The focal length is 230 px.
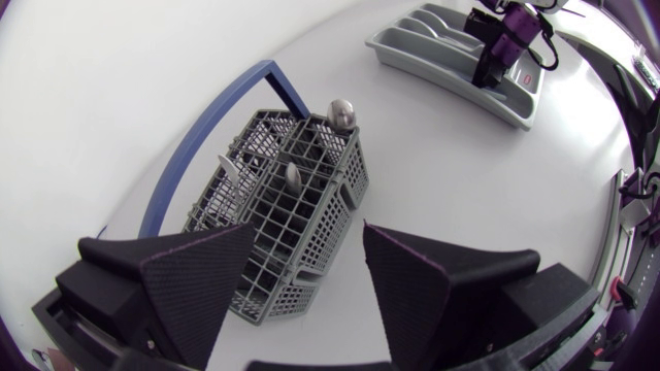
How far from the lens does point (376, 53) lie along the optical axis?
1.426ft

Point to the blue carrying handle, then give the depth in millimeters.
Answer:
(223, 113), 167 millimeters

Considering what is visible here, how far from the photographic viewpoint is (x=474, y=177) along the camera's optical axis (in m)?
0.284

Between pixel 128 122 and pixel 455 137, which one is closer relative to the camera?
pixel 455 137

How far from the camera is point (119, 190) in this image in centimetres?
50.7

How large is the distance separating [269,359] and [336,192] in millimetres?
254

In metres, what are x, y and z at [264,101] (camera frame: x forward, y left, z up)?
(0.507, 0.127, 0.151)

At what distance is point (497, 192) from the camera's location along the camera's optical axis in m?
0.262

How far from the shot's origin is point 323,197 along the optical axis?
20.8 cm

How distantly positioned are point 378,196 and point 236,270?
25.4 centimetres

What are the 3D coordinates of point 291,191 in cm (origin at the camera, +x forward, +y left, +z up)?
(21.1, 2.6, -2.1)

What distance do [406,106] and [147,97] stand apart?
0.597 metres

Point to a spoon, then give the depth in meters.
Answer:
[342, 111], 0.224 meters

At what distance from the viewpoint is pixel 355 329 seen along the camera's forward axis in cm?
23.6

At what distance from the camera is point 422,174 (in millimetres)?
313

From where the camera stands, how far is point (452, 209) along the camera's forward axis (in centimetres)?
27.5

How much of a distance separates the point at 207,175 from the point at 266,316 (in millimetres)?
350
